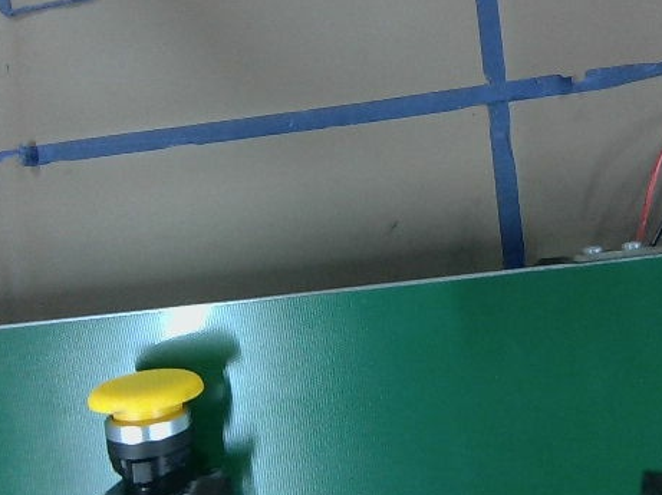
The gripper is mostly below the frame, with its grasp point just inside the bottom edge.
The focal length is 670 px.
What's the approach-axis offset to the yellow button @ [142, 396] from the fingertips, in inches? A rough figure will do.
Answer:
3 in
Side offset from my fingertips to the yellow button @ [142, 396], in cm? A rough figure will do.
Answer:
left 10 cm
